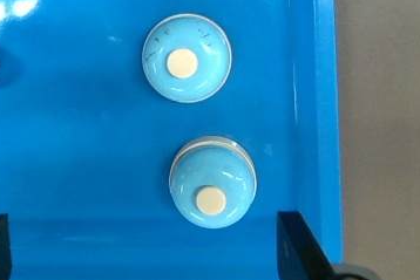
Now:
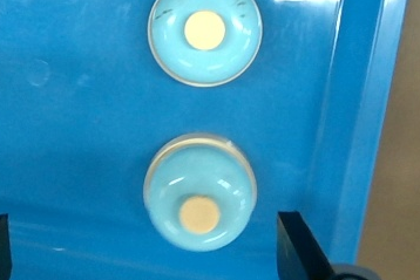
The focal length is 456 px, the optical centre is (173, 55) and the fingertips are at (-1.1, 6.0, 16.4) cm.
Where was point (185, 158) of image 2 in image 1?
[193, 160]
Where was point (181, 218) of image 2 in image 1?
[198, 205]
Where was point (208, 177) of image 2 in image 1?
[212, 171]
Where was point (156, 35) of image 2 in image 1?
[149, 73]
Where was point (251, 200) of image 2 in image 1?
[252, 180]
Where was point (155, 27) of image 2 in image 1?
[147, 67]
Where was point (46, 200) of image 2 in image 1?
[97, 211]
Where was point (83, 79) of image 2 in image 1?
[104, 115]
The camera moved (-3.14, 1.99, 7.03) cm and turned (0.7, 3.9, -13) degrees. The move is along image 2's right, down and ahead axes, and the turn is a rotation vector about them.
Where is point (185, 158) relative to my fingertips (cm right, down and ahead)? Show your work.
In image 1: (193, 160)
Lens distortion: small
Without the rotation = (193, 160) rotated by (-0.7, -3.9, 13) degrees = (137, 164)
Parallax in x = 137 − 185 = -48 px
Pixels from centre = 137 − 173 = -36 px
Depth = (focal length × move right − pixels from centre × move ahead) / parallax = (456 × (-3.14) − (-36) × 7.03) / (-48) = (-1431.84 − (-253.08)) / (-48) = -1178.76 / (-48) = 24.6 cm
Right of the camera = (x − centre x) × depth / focal length = (185 − 173) × 24.6 / 456 = 0.6 cm
Down from the camera = (y − centre y) × depth / focal length = (158 − 55) × 24.6 / 456 = 5.6 cm
Offset = (right, down, depth) − fingertips = (0.6, 5.6, 24.6) − (-1.1, 6.0, 16.4) = (1.7, -0.4, 8.2) cm
If I closed now, would that point be between the fingertips? no
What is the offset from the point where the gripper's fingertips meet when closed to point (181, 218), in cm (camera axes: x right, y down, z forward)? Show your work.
In image 1: (198, 205)
Lens distortion: small
Without the rotation = (198, 205) rotated by (-0.7, -3.9, 13) degrees = (132, 210)
Parallax in x = 132 − 181 = -49 px
Pixels from centre = 132 − 173 = -41 px
Depth = (focal length × move right − pixels from centre × move ahead) / parallax = (456 × (-3.14) − (-41) × 7.03) / (-49) = (-1431.84 − (-288.23)) / (-49) = -1143.61 / (-49) = 23.3 cm
Right of the camera = (x − centre x) × depth / focal length = (181 − 173) × 23.3 / 456 = 0.4 cm
Down from the camera = (y − centre y) × depth / focal length = (218 − 55) × 23.3 / 456 = 8.3 cm
Offset = (right, down, depth) − fingertips = (0.4, 8.3, 23.3) − (-1.1, 6.0, 16.4) = (1.5, 2.3, 6.9) cm
If I closed now, would that point be between the fingertips? no
